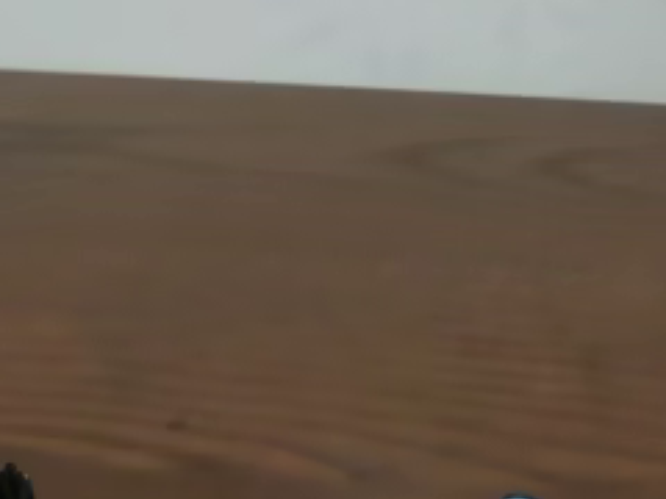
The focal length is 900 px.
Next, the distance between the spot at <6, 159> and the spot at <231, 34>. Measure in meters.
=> approximately 0.167 m
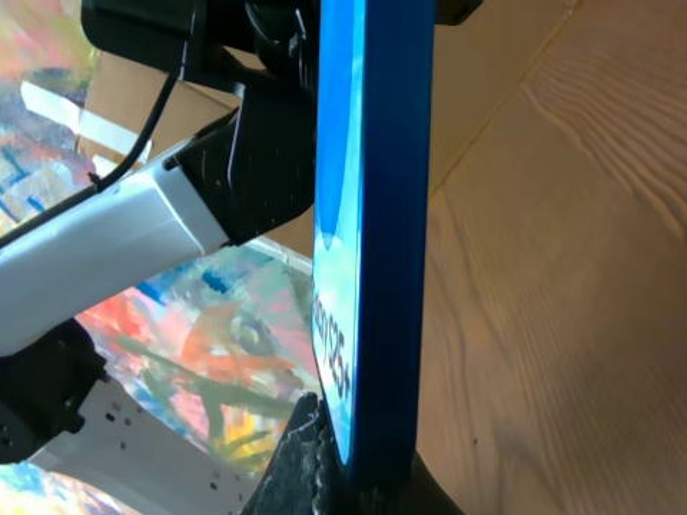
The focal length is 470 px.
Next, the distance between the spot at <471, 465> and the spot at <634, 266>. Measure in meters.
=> approximately 0.229 m
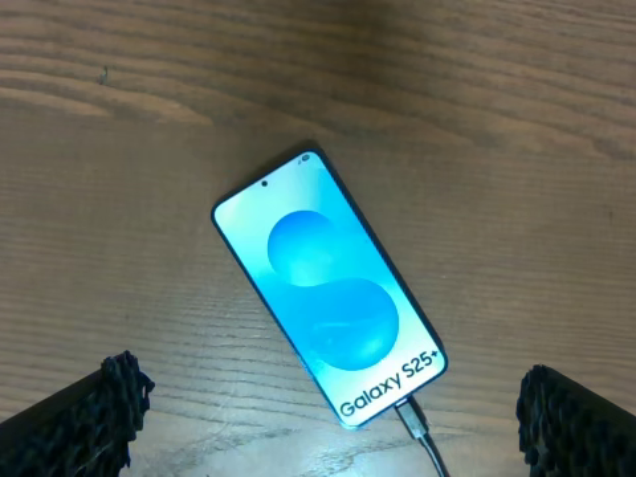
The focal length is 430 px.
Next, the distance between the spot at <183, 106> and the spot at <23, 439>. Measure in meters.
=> approximately 0.224 m
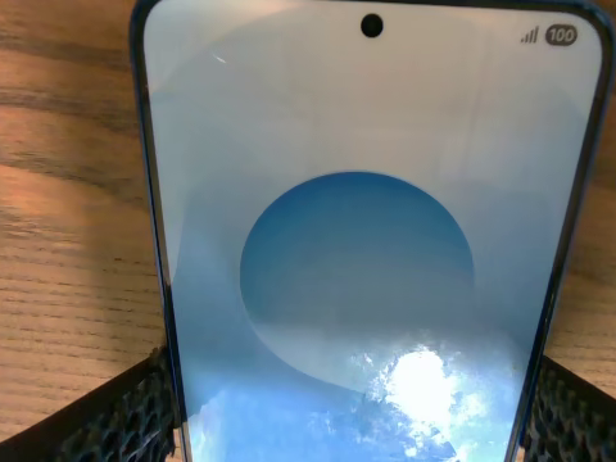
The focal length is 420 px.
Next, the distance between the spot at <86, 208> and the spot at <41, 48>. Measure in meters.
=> approximately 0.029 m
